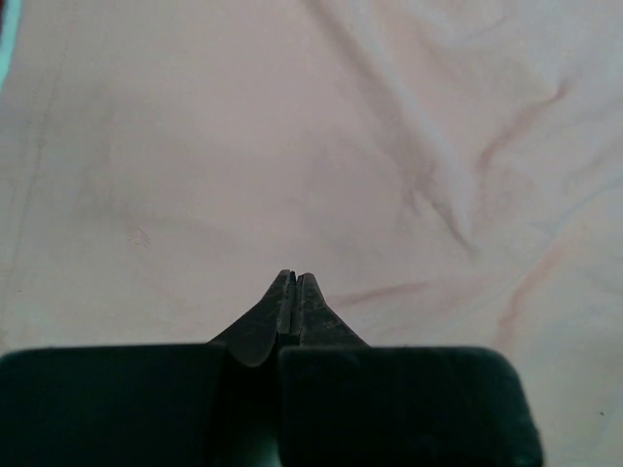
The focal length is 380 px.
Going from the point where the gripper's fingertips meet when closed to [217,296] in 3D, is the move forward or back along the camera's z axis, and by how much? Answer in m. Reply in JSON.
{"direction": "forward", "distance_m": 0.080}

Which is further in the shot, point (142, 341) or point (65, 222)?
point (142, 341)

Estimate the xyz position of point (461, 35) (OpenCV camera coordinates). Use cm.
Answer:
(8.2, -11.3, 20.9)

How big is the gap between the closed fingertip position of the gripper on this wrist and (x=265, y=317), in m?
0.053

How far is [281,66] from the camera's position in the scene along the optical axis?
20.4cm

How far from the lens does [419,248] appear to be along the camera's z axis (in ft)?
0.772

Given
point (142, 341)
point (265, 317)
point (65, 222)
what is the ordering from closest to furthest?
point (265, 317)
point (65, 222)
point (142, 341)

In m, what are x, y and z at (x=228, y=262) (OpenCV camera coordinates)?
(-0.051, 0.014, 0.225)

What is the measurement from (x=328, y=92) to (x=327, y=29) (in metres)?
0.032

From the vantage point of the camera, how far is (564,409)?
10.83 inches

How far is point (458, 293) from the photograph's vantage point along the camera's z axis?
0.805 ft

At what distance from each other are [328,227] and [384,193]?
0.039 metres

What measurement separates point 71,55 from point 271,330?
0.192 metres

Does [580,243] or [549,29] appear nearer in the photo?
[549,29]

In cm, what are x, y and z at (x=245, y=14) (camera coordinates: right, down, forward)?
(-3.6, -11.7, 19.6)

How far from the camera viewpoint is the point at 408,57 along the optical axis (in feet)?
0.685

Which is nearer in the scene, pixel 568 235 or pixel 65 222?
pixel 65 222

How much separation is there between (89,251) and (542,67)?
28.1cm

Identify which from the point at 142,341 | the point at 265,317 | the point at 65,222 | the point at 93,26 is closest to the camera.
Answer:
the point at 265,317

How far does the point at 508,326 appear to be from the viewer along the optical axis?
0.254 meters

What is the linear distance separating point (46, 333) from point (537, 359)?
0.319 metres

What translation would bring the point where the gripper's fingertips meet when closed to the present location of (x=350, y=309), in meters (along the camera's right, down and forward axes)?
(0.029, 0.028, 0.091)

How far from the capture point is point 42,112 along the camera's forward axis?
0.197 meters

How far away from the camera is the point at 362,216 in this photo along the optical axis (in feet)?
0.746

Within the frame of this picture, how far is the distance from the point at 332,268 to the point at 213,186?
3.33 inches

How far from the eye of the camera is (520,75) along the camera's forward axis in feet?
0.713

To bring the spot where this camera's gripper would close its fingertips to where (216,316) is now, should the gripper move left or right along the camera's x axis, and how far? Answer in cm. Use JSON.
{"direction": "left", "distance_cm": 5.4}
